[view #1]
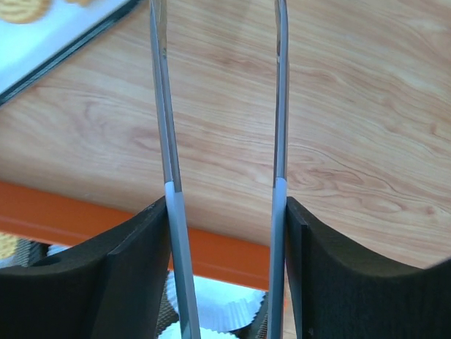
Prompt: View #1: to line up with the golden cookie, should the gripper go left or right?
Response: Left.

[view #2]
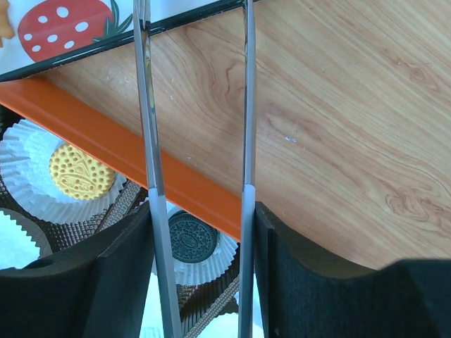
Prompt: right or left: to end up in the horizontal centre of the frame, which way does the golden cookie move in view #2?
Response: Right.

